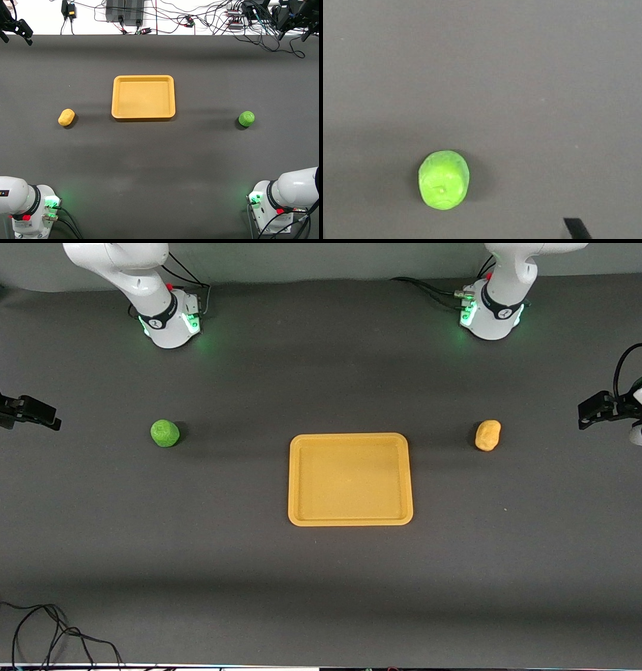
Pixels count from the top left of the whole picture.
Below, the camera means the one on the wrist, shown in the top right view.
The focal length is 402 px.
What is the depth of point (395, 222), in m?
0.62
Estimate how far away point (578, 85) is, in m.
0.57
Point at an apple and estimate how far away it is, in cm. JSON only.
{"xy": [444, 180], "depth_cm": 53.4}
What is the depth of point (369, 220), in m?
0.62
